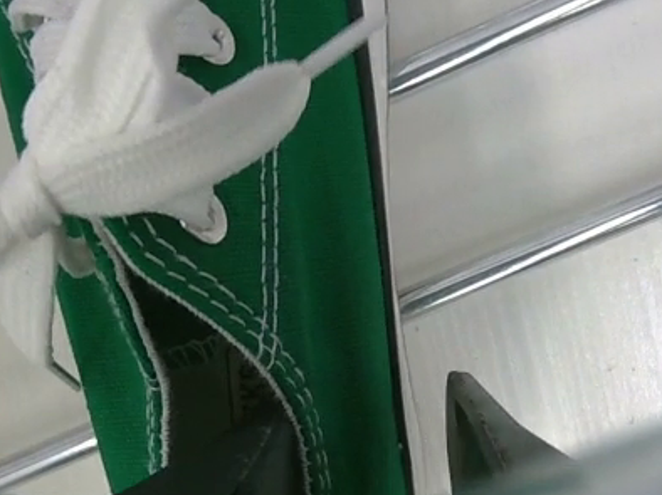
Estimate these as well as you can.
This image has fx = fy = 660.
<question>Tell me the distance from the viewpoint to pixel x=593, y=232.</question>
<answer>Close to 19.1 cm.</answer>
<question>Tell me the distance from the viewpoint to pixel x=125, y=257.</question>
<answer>Close to 10.5 cm.</answer>
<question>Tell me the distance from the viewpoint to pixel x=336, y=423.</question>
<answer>Close to 12.5 cm.</answer>
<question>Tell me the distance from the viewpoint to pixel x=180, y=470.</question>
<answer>Close to 9.0 cm.</answer>
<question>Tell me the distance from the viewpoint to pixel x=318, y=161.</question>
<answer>Close to 13.1 cm.</answer>
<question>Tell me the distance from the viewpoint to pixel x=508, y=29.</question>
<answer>Close to 19.6 cm.</answer>
